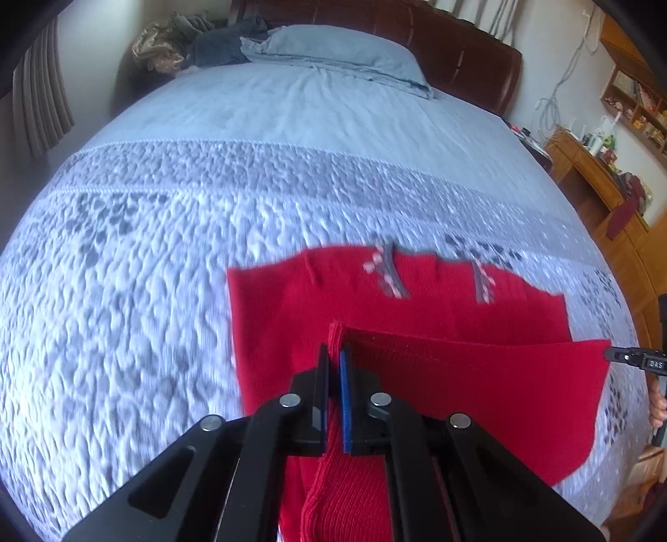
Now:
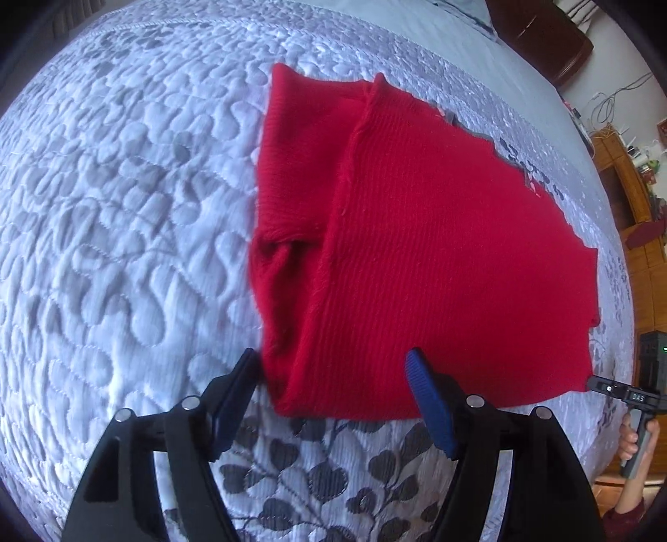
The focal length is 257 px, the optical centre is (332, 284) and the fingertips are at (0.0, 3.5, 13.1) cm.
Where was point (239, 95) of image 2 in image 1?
[208, 301]
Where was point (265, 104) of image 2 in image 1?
[229, 309]
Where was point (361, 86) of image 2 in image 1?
[303, 259]
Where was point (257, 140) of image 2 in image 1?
[231, 347]
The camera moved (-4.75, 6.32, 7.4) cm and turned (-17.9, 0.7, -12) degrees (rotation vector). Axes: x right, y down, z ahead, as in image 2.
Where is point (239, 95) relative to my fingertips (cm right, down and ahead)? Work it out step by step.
In image 1: (208, 301)
Lens distortion: too large to triangulate
Estimated depth ≈ 14.5 cm
Right of the camera ≈ -7.0 cm
Down from the camera ≈ -14.2 cm
From the fingertips = (right, down, depth) − fingertips = (-7.0, -14.2, 14.5) − (0.0, 3.5, 13.1) = (-7.0, -17.7, 1.4) cm
Would closing now pinch that exact spot? no
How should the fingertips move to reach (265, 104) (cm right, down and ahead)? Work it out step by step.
In image 1: (229, 309)
Lens distortion: too large to triangulate
Estimated depth ≈ 15.2 cm
Right of the camera ≈ -5.0 cm
Down from the camera ≈ -13.4 cm
From the fingertips = (right, down, depth) − fingertips = (-5.0, -13.4, 15.2) − (0.0, 3.5, 13.1) = (-5.0, -16.9, 2.1) cm
Would closing now pinch that exact spot? no
